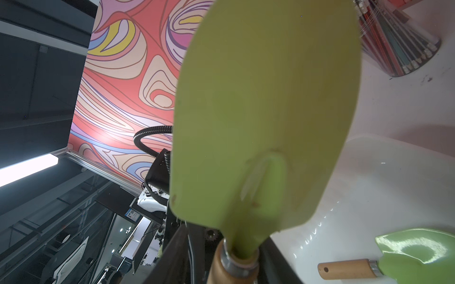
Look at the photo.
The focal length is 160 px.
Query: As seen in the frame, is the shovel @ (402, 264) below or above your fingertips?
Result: below
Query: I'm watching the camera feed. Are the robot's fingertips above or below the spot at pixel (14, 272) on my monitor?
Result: above
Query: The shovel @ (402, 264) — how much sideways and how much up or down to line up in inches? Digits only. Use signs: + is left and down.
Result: (-9.9, 6.0)
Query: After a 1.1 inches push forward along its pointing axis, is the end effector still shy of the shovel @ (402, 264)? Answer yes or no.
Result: yes
